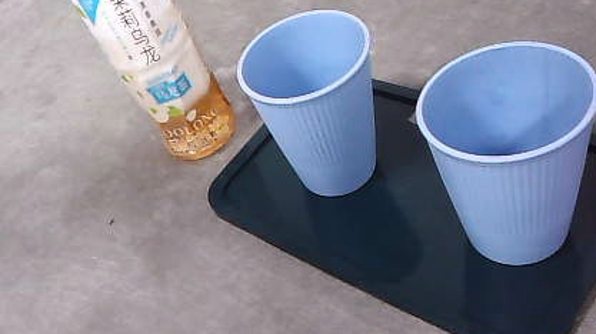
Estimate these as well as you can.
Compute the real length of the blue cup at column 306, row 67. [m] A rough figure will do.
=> 0.12
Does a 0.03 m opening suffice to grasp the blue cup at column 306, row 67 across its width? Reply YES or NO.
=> NO
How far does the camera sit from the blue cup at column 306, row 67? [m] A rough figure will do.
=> 0.44
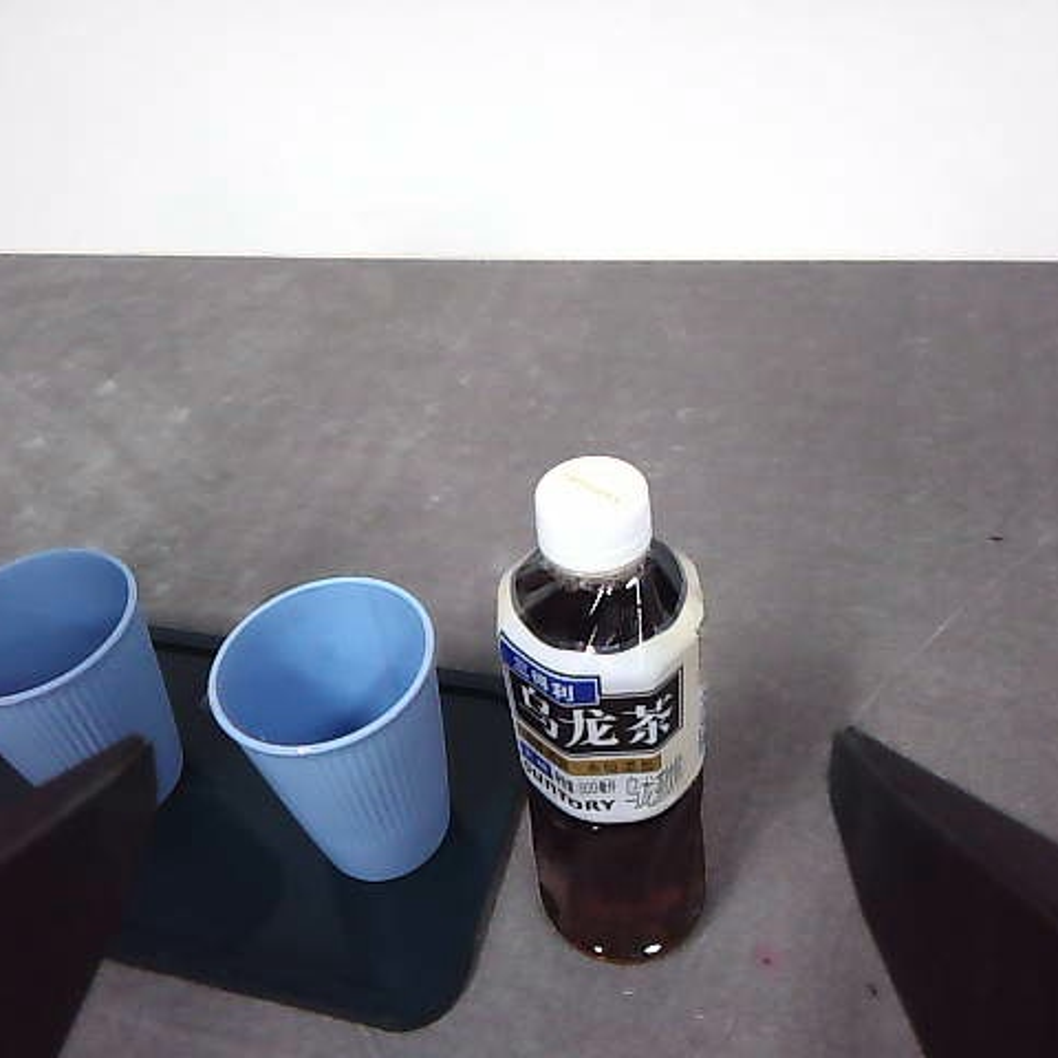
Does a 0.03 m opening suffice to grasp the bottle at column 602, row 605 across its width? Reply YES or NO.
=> NO
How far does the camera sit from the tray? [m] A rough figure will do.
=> 0.41
